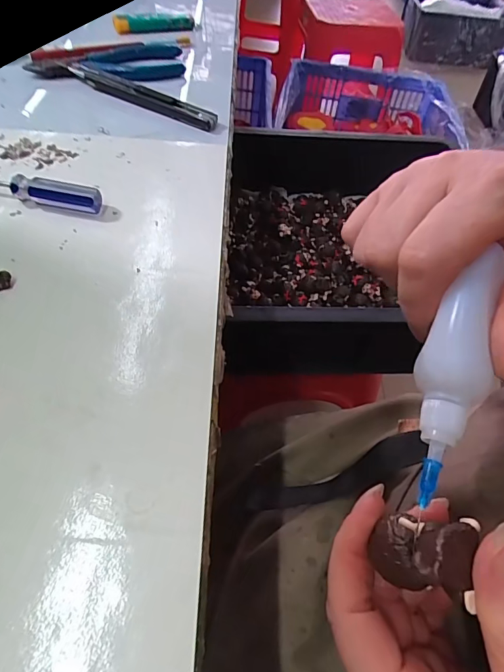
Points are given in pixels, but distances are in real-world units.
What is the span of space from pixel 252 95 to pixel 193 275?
1.265 metres

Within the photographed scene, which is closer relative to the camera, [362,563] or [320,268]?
[362,563]

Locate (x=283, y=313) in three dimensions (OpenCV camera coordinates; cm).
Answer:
(3.4, -2.4, 45.9)

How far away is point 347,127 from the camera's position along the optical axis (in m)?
1.392

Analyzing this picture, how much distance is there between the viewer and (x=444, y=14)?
176.0 centimetres

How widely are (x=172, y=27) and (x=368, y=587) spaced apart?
0.494m

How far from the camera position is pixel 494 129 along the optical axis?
1876 millimetres

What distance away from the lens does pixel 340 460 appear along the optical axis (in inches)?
14.09

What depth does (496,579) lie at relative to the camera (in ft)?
0.405

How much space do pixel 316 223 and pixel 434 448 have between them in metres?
0.602

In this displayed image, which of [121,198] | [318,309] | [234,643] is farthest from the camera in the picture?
[318,309]

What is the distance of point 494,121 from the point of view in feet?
6.193

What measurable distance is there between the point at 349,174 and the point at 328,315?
42.2 cm

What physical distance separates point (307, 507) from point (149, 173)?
25.8cm

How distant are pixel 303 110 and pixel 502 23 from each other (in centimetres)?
169.4

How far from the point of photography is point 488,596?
0.408ft

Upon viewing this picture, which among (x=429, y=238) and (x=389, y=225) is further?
(x=389, y=225)

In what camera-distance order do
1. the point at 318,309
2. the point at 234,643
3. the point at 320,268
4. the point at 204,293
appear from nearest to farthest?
the point at 204,293
the point at 234,643
the point at 318,309
the point at 320,268

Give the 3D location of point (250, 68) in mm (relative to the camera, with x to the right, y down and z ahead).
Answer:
(-5, -746, 1181)

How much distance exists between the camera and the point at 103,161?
28.7 centimetres

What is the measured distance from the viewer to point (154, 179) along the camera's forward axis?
279mm

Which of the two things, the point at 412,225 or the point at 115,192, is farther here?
the point at 115,192

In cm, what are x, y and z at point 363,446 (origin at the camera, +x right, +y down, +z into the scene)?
(9.4, 9.3, 36.0)
